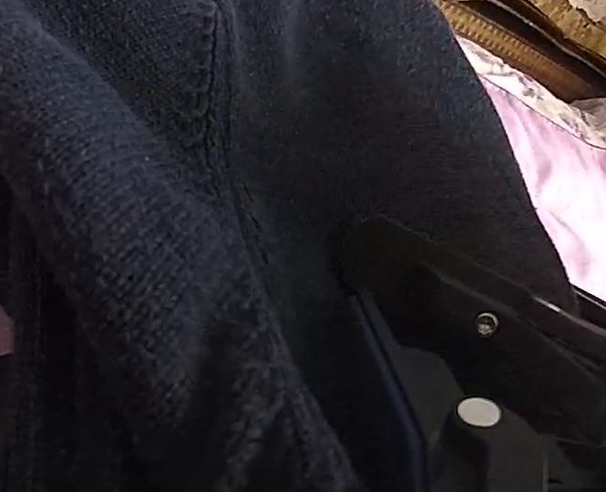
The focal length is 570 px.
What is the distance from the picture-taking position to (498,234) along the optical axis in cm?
13.8

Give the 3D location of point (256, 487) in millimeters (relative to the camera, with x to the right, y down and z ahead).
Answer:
(-5, 33, 72)

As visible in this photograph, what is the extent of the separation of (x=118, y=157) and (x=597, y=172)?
0.50 m

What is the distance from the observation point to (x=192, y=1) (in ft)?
0.41

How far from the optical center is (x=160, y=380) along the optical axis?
73mm

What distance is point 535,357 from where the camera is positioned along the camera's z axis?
0.11 meters

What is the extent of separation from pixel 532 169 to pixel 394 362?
1.196 feet

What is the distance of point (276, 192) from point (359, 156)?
0.03 metres

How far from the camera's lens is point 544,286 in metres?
0.13

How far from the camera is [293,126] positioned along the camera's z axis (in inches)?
5.30

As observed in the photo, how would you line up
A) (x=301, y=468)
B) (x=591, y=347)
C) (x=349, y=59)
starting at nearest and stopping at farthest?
(x=301, y=468)
(x=591, y=347)
(x=349, y=59)

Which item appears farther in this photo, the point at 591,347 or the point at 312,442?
the point at 591,347

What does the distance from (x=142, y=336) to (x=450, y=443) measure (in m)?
0.05

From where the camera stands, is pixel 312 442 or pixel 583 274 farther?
pixel 583 274

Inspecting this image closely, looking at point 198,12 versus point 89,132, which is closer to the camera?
point 89,132

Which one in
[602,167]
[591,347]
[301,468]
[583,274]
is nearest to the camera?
[301,468]

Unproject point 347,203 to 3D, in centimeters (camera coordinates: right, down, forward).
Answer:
(1.0, -1.0, 13.2)

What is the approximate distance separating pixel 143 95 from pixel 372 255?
5.9 cm

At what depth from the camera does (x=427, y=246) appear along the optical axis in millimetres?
124

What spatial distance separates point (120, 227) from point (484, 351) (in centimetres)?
7.6

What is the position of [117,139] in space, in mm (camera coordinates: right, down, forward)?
(-31, -18, 90)

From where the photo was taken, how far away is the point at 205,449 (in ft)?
0.24

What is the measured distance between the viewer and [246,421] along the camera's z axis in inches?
2.93
